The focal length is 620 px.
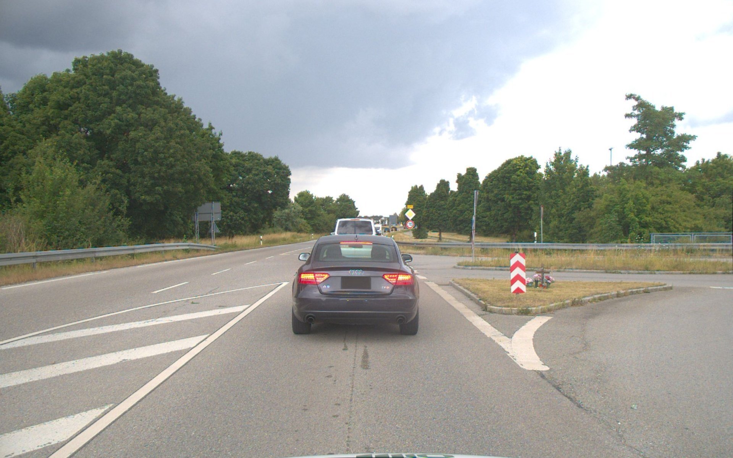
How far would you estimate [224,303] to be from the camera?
40.8 ft

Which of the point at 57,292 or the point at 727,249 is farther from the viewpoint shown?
the point at 727,249

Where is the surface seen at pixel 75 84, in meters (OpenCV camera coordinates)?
(-18.81, -8.48, 38.99)

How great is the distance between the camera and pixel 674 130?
4116cm

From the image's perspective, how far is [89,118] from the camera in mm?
36402

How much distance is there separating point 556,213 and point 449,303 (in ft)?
146

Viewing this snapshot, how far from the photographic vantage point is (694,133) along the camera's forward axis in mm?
41146

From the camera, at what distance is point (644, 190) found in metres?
36.3

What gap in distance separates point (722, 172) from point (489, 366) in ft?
202

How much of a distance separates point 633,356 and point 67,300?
10.8 metres

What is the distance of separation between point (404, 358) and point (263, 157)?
6699cm

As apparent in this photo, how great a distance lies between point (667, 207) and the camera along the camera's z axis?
36930 millimetres

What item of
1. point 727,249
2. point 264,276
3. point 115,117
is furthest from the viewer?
point 115,117

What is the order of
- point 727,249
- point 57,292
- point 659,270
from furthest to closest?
point 727,249 > point 659,270 > point 57,292

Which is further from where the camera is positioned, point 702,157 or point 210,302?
point 702,157

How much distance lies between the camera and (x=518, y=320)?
10.3 m

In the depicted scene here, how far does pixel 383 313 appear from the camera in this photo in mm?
7868

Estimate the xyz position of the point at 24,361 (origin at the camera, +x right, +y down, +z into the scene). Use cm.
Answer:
(-394, 147, 698)

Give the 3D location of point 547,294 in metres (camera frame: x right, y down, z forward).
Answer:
(3.84, 1.43, 13.49)

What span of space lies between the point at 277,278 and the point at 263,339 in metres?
10.8

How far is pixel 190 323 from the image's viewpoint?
9.77m

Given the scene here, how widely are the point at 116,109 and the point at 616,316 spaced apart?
33.8 metres

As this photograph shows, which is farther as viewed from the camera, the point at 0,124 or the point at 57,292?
the point at 0,124
